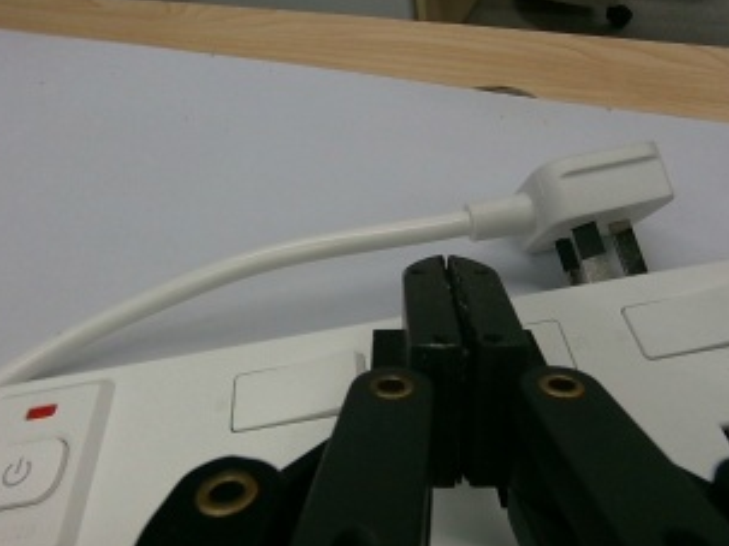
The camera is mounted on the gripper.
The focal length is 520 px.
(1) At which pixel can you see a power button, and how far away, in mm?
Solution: (20, 475), 111 mm
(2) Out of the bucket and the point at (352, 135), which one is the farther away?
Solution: I don't see a bucket.
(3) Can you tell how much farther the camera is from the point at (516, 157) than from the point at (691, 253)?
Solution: It's 42 mm farther away.
